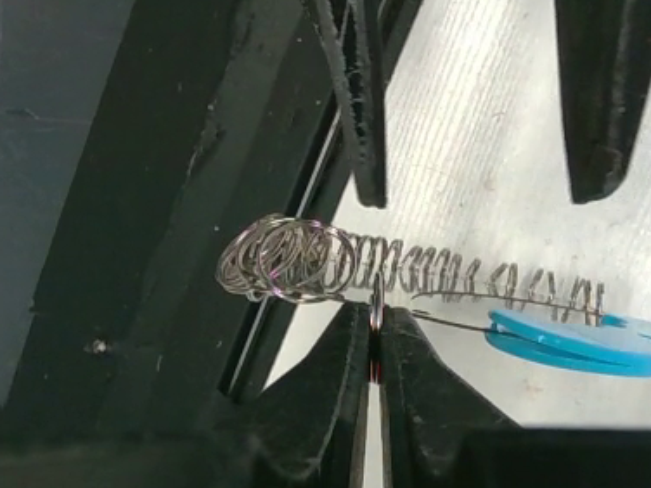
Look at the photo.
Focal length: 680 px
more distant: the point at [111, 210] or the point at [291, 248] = point at [111, 210]
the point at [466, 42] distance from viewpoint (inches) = 13.0
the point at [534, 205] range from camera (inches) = 12.6
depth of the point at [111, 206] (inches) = 16.0
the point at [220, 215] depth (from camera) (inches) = 15.0
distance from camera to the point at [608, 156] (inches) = 3.9
